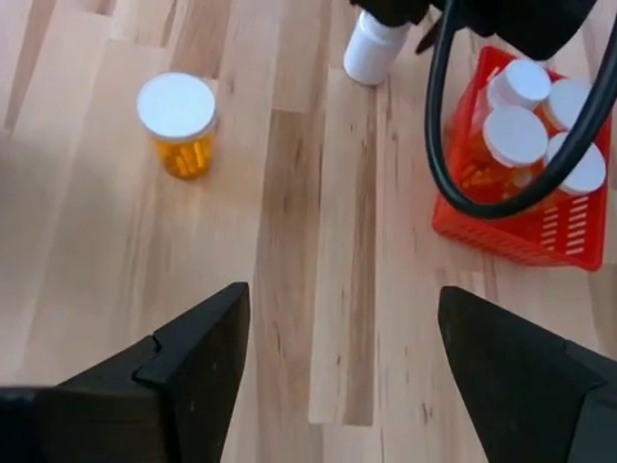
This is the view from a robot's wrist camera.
Q1. Which is closer to the camera if you compare the spot at pixel (107, 292) and the spot at pixel (140, 70)?
A1. spot at pixel (107, 292)

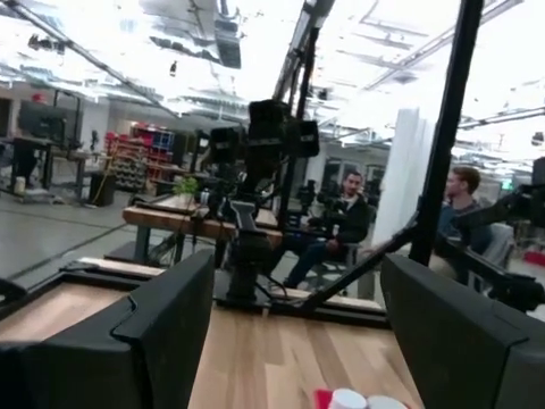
Q2. Which is closer to the camera if you compare the spot at pixel (125, 39) and the spot at pixel (323, 248)?
A2. spot at pixel (323, 248)

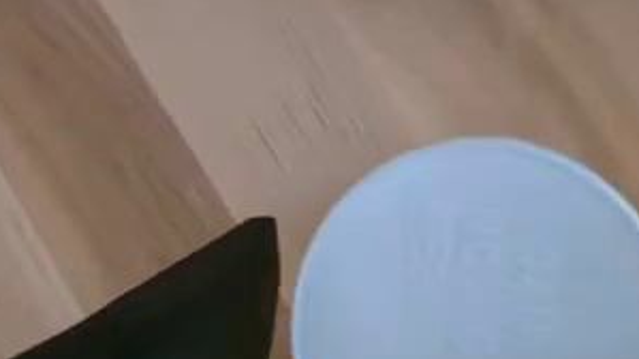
Q3. Which is closer to the camera if you compare the spot at pixel (426, 39) and the spot at pixel (127, 313)?
A3. spot at pixel (127, 313)

